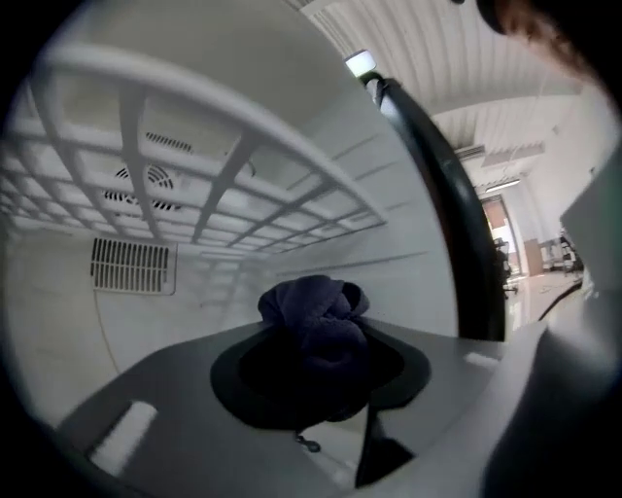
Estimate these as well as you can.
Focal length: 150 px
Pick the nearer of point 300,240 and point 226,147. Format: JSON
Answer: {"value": "point 300,240"}
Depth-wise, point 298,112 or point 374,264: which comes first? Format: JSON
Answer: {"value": "point 374,264"}
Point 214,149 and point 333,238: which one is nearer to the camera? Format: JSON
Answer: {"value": "point 333,238"}
